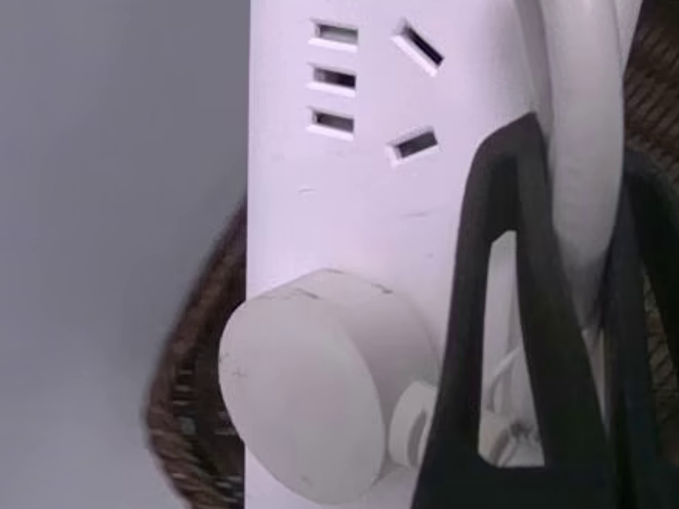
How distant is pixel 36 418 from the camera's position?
40.5 cm

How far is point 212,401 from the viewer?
1.350 ft

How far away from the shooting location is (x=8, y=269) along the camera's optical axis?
354mm

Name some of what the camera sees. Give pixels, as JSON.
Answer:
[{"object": "round white plug", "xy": [316, 392]}]

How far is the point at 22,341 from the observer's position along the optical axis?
0.38m

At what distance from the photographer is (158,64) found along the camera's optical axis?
0.34 meters

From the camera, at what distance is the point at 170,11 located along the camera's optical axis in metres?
0.32

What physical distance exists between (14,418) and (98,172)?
109 mm

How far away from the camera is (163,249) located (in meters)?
0.39

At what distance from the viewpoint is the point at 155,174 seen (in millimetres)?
362

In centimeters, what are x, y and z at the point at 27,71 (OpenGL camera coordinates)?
(-9.1, 5.5, -31.1)

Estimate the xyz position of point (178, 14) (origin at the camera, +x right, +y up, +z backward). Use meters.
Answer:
(-0.050, 0.077, -0.327)
